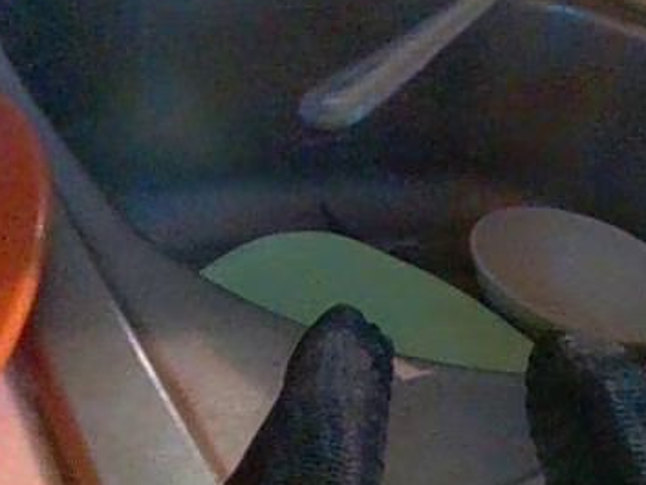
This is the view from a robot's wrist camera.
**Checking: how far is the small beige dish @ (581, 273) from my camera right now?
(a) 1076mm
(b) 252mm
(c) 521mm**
c

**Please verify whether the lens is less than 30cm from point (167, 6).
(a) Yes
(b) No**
b

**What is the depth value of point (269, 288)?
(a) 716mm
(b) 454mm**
b

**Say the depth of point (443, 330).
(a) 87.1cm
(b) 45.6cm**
b

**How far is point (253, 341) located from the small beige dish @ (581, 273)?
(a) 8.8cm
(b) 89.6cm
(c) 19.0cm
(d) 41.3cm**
d

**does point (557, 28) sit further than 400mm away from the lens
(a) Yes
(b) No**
a

